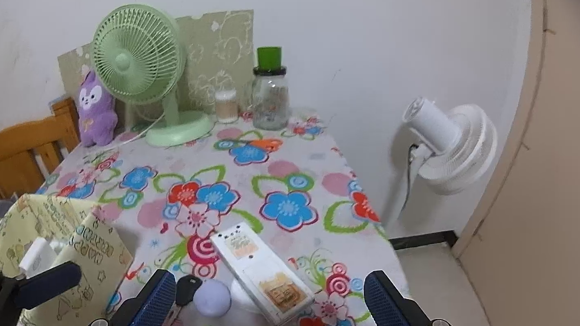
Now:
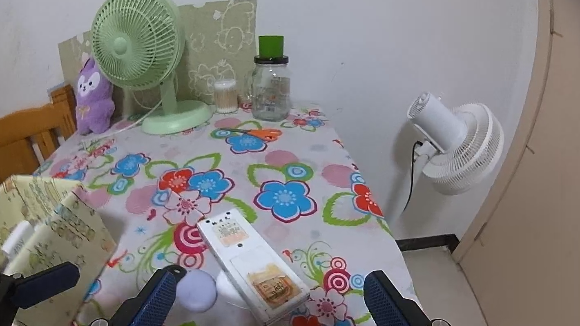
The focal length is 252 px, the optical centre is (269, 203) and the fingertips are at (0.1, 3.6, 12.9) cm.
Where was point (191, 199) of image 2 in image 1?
[201, 212]
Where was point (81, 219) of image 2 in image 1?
[101, 237]
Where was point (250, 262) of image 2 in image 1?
[260, 272]
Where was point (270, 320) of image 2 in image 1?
[281, 322]
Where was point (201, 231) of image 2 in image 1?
[212, 243]
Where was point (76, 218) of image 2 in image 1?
[97, 237]
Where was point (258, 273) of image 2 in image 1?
[268, 281]
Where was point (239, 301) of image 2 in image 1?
[252, 307]
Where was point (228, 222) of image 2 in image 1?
[238, 235]
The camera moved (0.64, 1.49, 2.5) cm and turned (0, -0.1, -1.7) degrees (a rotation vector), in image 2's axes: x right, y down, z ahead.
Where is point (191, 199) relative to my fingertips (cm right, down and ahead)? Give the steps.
Same point in image 1: (201, 212)
Lens distortion: small
With the camera's turn undone = (201, 212) rotated by (0, 0.1, 1.7) degrees = (201, 210)
Shift in y = 210 - 199 = 11 px
Pixels from centre = 210 - 203 = 7 px
Depth = (focal length × move down - pixels from centre × move ahead) / shift = (252 × 1.49 - 7 × 2.5) / 11 = (375.48 - 17.5) / 11 = 357.98 / 11 = 32.5 cm
Right of the camera ≈ -10.3 cm
Down from the camera ≈ -0.6 cm
Offset = (right, down, depth) - fingertips = (-10.3, -0.6, 32.5) - (0.1, 3.6, 12.9) = (-10.4, -4.2, 19.6) cm
Between the fingers? no
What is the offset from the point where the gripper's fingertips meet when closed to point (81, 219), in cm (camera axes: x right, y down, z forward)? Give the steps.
Same point in image 1: (101, 237)
Lens distortion: too large to triangulate
Depth by eye ≈ 19.9 cm
Right of the camera ≈ -18.6 cm
Down from the camera ≈ 1.5 cm
Offset = (right, down, depth) - fingertips = (-18.6, 1.5, 19.9) - (0.1, 3.6, 12.9) = (-18.7, -2.1, 7.0) cm
Between the fingers? no
